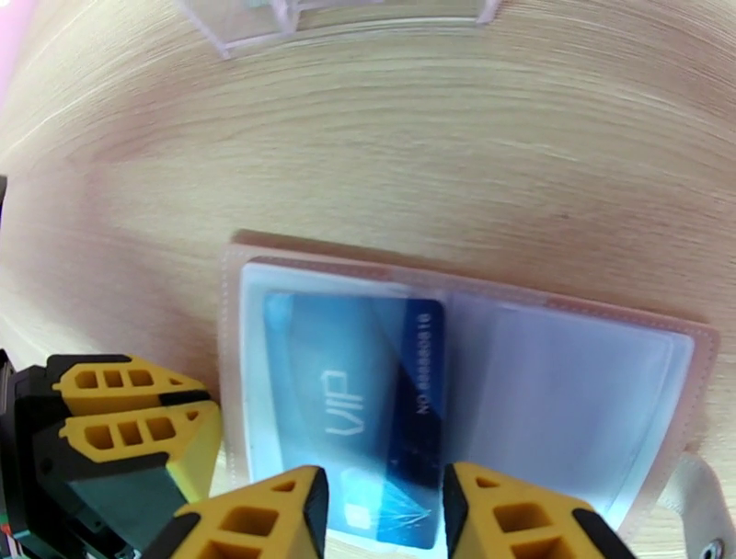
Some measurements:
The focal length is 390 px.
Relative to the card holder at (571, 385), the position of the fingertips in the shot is lower.
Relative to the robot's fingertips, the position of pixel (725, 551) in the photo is lower.
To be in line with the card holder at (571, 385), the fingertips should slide 5 centimetres to the right.
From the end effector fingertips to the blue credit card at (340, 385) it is 3 centimetres.
